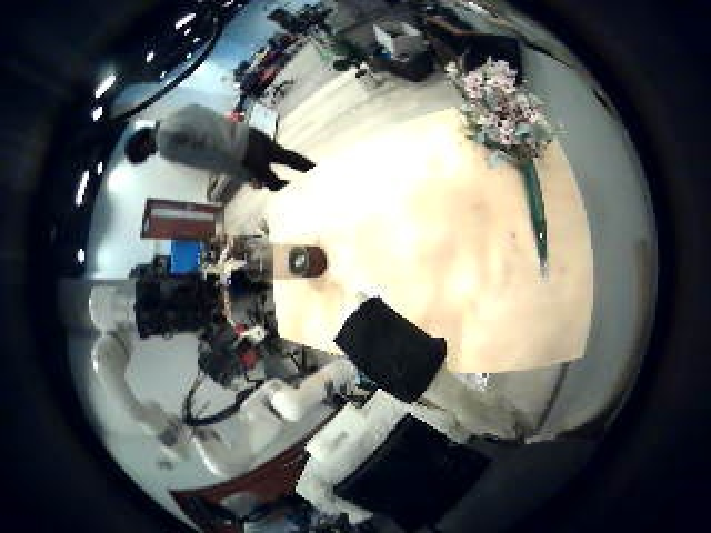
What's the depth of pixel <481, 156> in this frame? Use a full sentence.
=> The scene depth at pixel <481, 156> is 31.4 centimetres.
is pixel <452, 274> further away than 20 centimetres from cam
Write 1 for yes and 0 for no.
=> 1
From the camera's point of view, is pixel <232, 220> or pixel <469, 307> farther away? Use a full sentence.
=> Between pixel <469, 307> and pixel <232, 220>, the one lying at greater depth is pixel <232, 220>.
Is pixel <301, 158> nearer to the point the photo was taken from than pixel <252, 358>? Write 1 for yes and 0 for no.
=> 1
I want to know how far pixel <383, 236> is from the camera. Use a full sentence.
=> Pixel <383, 236> is at a depth of 47.8 centimetres.
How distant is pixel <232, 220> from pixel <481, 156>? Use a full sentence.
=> The real-world distance between pixel <481, 156> and pixel <232, 220> is approximately 393.4 centimetres.
